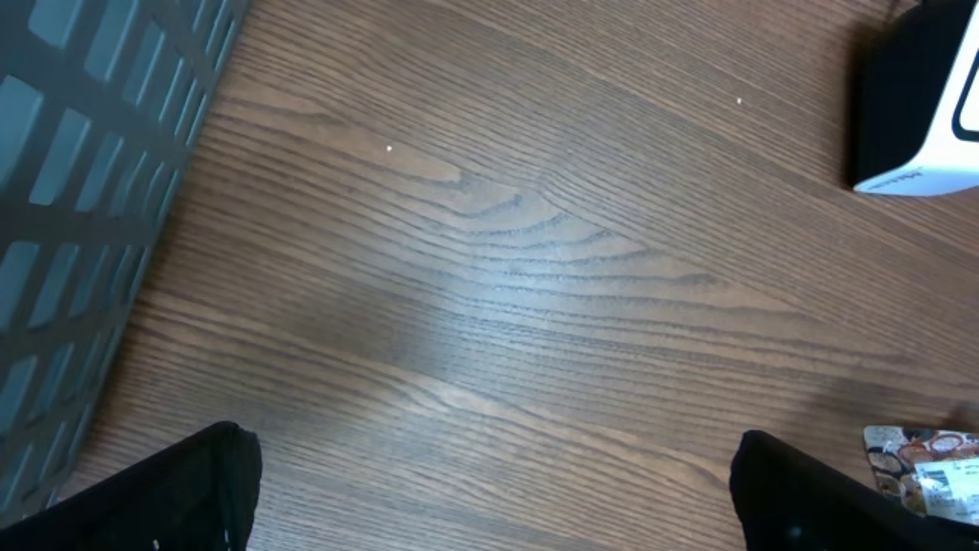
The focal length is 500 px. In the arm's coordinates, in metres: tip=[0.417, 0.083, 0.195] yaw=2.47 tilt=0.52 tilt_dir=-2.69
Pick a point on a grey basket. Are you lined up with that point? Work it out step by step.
Grey basket: pixel (110, 61)
Spot straight below the gripper: (407, 336)
Error right in the image ≈ -0.092 m
Error up in the image ≈ 0.092 m
Image right, in the arm's axes = (cos(yaw), sin(yaw)) = (cos(2.47), sin(2.47)) = (-0.783, 0.622)
Image up, in the arm's axes = (-sin(yaw), cos(yaw)) = (-0.622, -0.783)
Move = error right * image right + error up * image up = -0.092 * (-0.783, 0.622) + 0.092 * (-0.622, -0.783) = (0.015, -0.129) m
Target = tip + move = (0.417, 0.083) + (0.015, -0.129) = (0.432, -0.046) m
Distance to move = sqrt(0.015^2 + (-0.129)^2) = 0.130 m
Lined up (within 0.02 m)? 0.130 >= 0.02, so no
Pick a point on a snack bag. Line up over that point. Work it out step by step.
Snack bag: pixel (923, 458)
Spot straight below the gripper: (407, 336)
Error right in the image ≈ 0.361 m
Error up in the image ≈ -0.092 m
Image right, in the arm's axes = (cos(yaw), sin(yaw)) = (cos(2.47), sin(2.47)) = (-0.783, 0.622)
Image up, in the arm's axes = (-sin(yaw), cos(yaw)) = (-0.622, -0.783)
Move = error right * image right + error up * image up = 0.361 * (-0.783, 0.622) + (-0.092) * (-0.622, -0.783) = (-0.225, 0.297) m
Target = tip + move = (0.417, 0.083) + (-0.225, 0.297) = (0.192, 0.380) m
Distance to move = sqrt((-0.225)^2 + 0.297^2) = 0.373 m
Lined up already (within 0.02 m)? 0.373 >= 0.02, so no
